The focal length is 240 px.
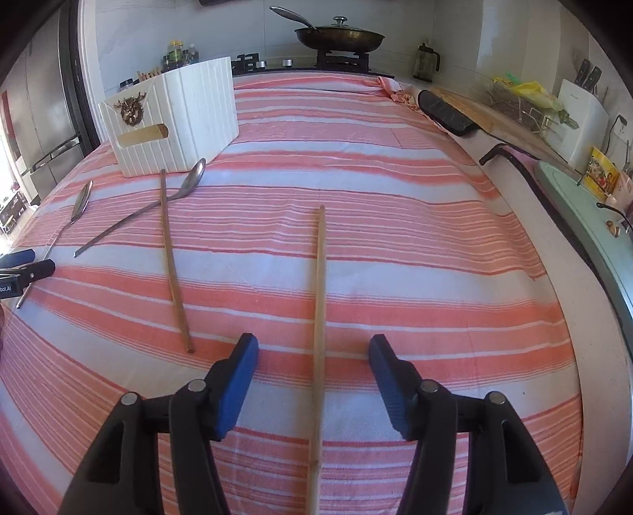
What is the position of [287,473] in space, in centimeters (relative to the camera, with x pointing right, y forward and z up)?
(-1.1, 8.3, -9.1)

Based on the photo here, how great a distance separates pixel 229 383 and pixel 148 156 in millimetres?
289

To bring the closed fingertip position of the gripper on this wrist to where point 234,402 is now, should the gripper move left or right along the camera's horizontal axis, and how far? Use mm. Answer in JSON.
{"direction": "left", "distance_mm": 30}

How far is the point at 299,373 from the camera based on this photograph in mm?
115

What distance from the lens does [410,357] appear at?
0.12 metres

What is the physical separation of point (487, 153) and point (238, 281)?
30.0cm

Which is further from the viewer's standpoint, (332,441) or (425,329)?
(425,329)

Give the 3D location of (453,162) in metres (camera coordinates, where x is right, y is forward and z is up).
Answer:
(0.178, 0.245, 0.140)

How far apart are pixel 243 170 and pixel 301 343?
19.1 cm

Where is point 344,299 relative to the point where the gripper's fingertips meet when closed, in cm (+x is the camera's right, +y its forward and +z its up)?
(1.8, 1.2, 2.1)

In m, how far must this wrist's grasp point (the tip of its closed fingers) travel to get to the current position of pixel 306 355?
0.01

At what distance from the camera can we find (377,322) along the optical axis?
0.432 feet

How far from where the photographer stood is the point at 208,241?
0.17 m

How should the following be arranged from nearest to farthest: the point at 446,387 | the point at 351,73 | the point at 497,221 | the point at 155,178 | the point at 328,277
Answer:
the point at 446,387, the point at 328,277, the point at 497,221, the point at 155,178, the point at 351,73

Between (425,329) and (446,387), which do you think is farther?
(425,329)

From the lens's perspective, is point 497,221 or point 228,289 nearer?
point 228,289

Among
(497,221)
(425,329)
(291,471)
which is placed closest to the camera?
(291,471)

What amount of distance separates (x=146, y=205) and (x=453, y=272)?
28.9cm

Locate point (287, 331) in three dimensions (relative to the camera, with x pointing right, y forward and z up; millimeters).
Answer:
(-14, 129, -32)

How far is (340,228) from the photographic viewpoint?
0.584ft

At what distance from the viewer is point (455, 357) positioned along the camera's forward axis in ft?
0.38

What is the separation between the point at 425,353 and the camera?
4.68 inches

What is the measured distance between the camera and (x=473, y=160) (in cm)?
25.8

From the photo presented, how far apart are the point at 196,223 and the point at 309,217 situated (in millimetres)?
95

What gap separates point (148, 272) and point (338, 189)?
0.571 ft

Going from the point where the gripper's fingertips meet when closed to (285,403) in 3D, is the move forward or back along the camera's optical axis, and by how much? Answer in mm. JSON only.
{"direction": "back", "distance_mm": 25}

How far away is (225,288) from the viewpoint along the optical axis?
0.14 m
